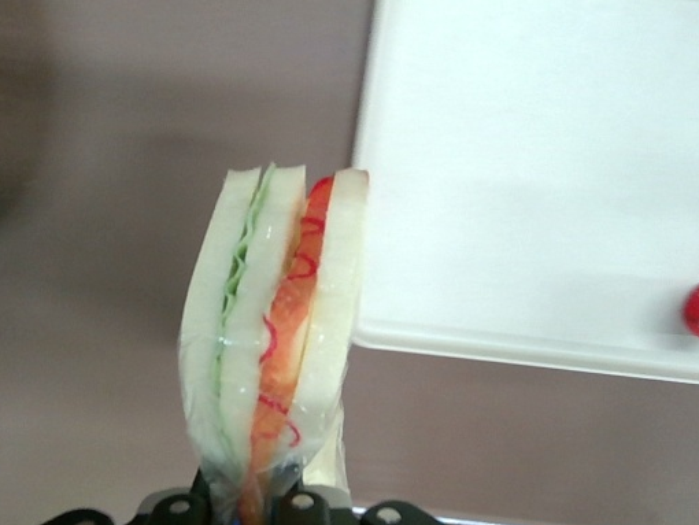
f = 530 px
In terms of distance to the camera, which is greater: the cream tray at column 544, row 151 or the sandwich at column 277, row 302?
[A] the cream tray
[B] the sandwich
A
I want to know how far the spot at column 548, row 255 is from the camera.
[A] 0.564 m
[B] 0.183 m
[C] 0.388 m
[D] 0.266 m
C
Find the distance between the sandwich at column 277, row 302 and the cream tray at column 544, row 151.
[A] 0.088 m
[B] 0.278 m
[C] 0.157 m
B
